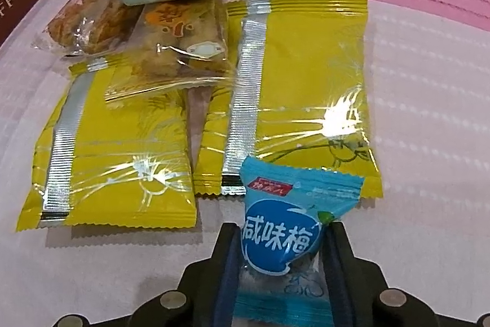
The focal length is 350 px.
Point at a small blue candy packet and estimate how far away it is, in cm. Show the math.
Location: (291, 205)
Opposite edges: (284, 274), (303, 168)
Size in the image = √((303 - 284)² + (274 - 168)²) = 108 px
Real size ≈ 3.5 cm
Distance = focal length · real size / size in the image = 350 · 3.5 / 108 = 11.3 cm
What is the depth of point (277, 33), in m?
0.146
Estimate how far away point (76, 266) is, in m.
0.120
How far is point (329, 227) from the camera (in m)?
0.109
